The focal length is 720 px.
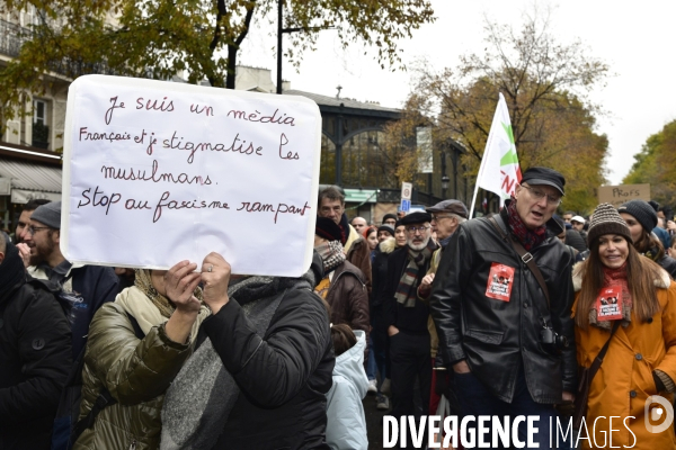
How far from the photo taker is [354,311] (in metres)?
5.94

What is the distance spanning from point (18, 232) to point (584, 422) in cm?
499

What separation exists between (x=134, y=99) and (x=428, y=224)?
464cm

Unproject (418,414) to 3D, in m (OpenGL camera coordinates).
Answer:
(0.77, -1.80, -6.86)

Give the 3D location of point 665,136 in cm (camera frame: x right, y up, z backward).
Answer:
(3407, 921, -7519)

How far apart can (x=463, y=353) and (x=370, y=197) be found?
44428 millimetres

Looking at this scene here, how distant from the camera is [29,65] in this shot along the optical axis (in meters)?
10.6

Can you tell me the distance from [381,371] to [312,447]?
6.56m

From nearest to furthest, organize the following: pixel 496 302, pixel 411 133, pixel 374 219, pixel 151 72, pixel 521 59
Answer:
1. pixel 496 302
2. pixel 151 72
3. pixel 521 59
4. pixel 411 133
5. pixel 374 219

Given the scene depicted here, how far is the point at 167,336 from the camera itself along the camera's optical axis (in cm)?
209

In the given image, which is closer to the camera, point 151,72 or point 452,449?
point 452,449

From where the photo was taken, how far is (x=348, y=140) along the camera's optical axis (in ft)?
160

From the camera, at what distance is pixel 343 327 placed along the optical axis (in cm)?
296

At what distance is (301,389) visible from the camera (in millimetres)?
2338

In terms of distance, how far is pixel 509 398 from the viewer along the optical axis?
13.3 feet

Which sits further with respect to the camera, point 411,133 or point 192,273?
point 411,133

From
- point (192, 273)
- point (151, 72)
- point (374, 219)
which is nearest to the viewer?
point (192, 273)

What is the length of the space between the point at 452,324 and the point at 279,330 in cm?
220

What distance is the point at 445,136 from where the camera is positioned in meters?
29.9

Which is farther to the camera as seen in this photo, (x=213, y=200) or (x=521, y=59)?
(x=521, y=59)

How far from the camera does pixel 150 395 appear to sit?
2.19m

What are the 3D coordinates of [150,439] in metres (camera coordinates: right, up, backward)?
(-0.61, -0.70, -2.37)

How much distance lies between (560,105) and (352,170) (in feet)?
70.4
